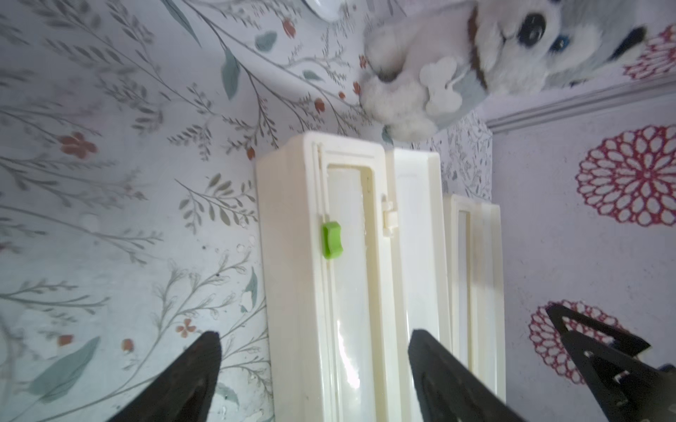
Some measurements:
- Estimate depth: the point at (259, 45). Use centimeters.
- 21.9cm.
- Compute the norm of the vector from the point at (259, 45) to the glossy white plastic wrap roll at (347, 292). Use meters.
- 0.218m.
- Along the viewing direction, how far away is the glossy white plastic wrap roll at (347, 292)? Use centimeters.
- 17.4cm.
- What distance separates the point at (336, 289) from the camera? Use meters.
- 0.166m.
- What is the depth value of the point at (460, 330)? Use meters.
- 0.312m.
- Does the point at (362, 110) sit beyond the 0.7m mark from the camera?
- No.
